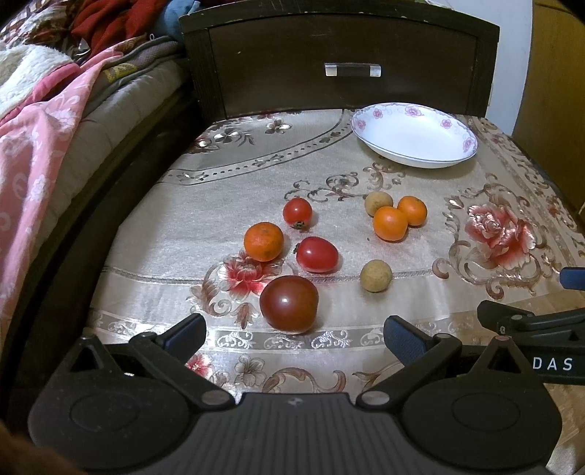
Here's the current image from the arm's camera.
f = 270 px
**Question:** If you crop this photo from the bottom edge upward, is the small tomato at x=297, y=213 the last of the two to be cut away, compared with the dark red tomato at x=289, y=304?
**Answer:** yes

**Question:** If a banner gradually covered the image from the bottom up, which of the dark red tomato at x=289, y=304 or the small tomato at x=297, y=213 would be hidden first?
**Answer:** the dark red tomato

